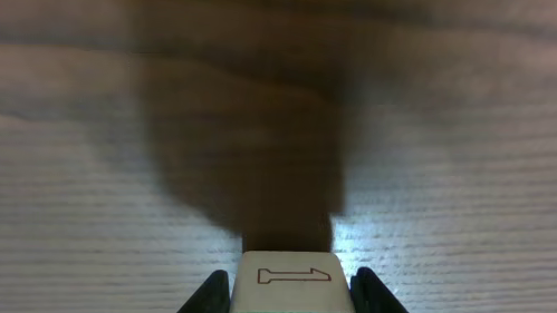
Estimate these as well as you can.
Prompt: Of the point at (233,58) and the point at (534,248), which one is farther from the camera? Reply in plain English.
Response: That would be the point at (534,248).

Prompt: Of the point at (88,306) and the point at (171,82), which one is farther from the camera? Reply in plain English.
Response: That would be the point at (88,306).

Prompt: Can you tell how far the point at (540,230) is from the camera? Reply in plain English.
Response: Close to 114 mm.

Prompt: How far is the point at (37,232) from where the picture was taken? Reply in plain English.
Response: The camera is 111 mm from the point at (37,232).

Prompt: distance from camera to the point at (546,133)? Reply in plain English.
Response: The camera is 103 mm from the point at (546,133).

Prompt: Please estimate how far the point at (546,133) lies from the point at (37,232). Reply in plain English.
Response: ~155 mm

